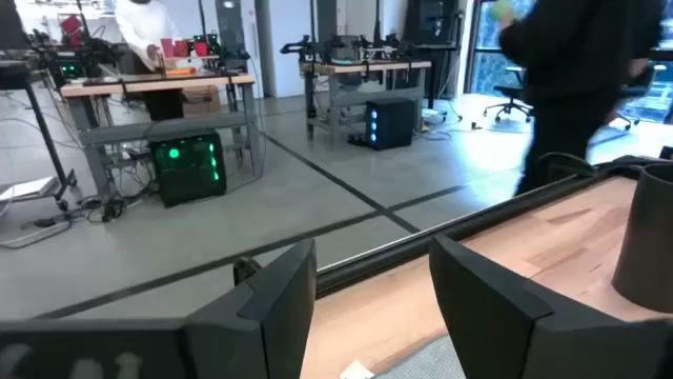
more remote of pixel (288, 117) and pixel (288, 186):
Pixel (288, 117).
pixel (288, 117) / pixel (406, 87) distance:
6.5 feet.
larger camera distance pixel (7, 196) or pixel (280, 163):
Pixel (280, 163).
farther item, pixel (653, 130) vs pixel (473, 98):
Pixel (473, 98).
3D dist pixel (473, 98) to pixel (288, 186):
12.3 feet.
pixel (7, 196) / pixel (280, 163) distance:
6.5 feet.
